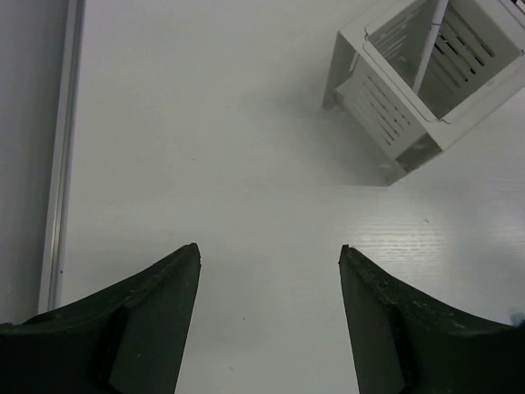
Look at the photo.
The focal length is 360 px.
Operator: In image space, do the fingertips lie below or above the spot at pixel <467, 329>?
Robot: above
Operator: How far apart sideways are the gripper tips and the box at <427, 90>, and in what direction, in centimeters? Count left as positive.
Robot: -14.6
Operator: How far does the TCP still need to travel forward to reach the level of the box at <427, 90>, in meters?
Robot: 0.224
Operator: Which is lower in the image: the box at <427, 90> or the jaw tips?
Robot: the jaw tips
